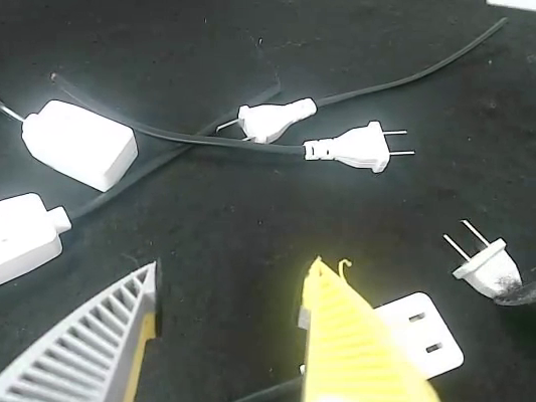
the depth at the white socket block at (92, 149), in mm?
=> 211 mm
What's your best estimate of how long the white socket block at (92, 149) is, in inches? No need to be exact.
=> 2 in
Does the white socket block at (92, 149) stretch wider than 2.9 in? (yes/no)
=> no
